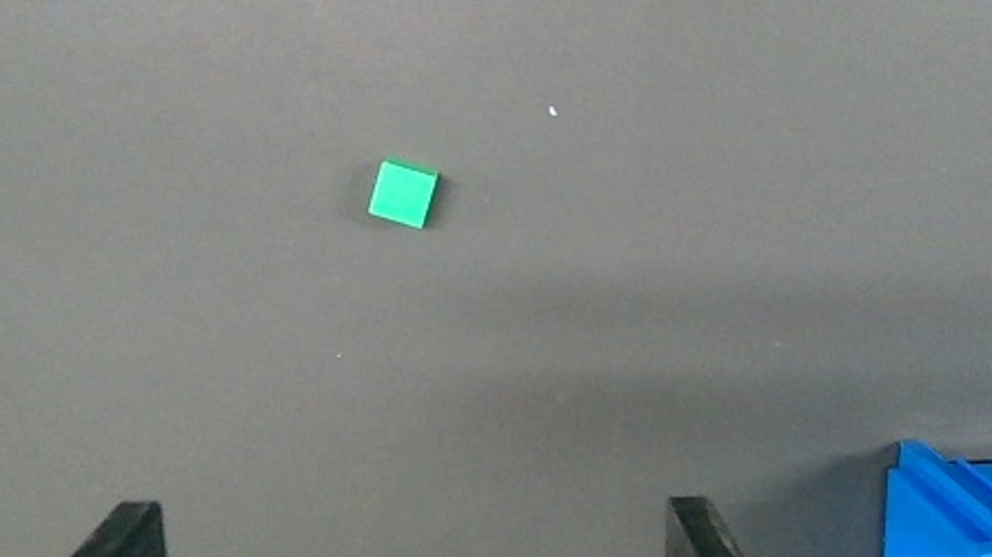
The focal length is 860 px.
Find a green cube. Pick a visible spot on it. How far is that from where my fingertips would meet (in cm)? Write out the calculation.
Where the fingertips would meet: pixel (419, 556), depth ~ 16.4 cm
Green cube: pixel (407, 198), depth ~ 57.4 cm
Forward = object depth - fingertip depth = 57.4 - 16.4 = 41.0 cm
Right of the fingertips ~ -3.3 cm
Down from the fingertips ~ -8.4 cm
Distance = sqrt(forward**2 + right**2 + down**2) = sqrt(41.0**2 + (-3.3)**2 + (-8.4)**2) = 42.0 cm
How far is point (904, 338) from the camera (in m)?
0.60
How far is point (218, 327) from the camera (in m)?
0.61
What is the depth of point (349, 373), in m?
0.61
